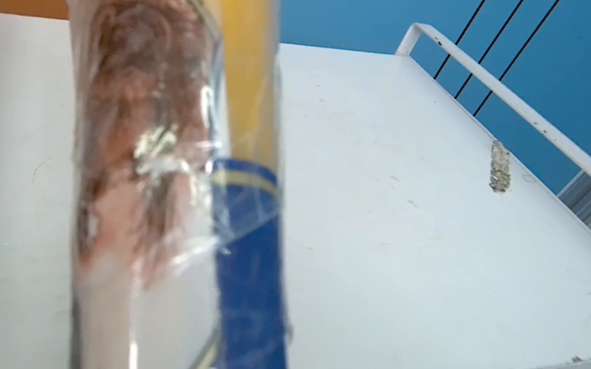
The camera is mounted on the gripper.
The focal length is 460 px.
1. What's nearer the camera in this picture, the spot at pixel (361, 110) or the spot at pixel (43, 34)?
The spot at pixel (43, 34), by the look of it.
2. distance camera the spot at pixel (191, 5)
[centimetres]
I'd say 6.4 cm.
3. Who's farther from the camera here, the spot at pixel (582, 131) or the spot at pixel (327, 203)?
The spot at pixel (582, 131) is the farther one.
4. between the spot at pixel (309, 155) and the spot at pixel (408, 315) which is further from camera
The spot at pixel (309, 155) is further away.
